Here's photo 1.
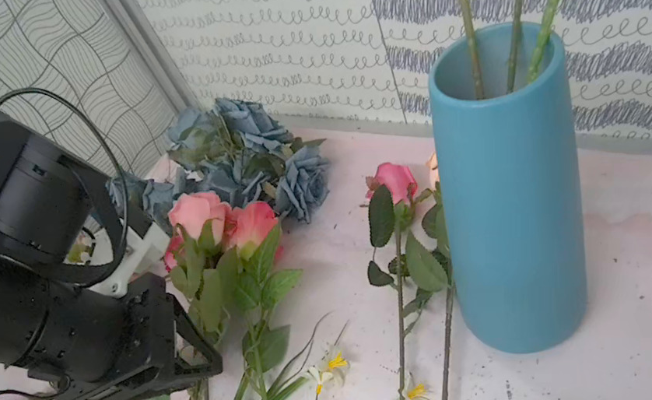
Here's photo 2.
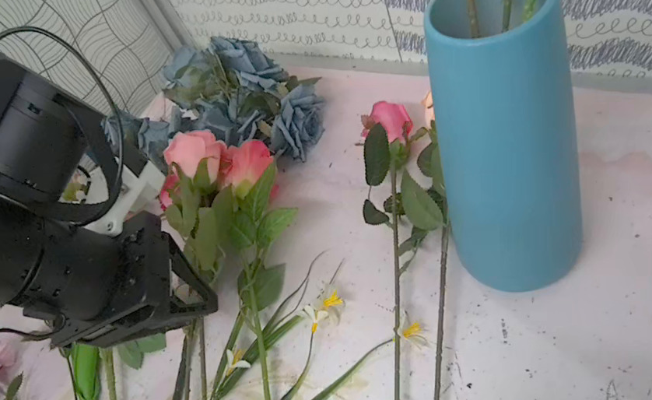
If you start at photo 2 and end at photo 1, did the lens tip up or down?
Up

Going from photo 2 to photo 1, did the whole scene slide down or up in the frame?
Down

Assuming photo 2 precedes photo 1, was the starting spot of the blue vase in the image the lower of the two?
No

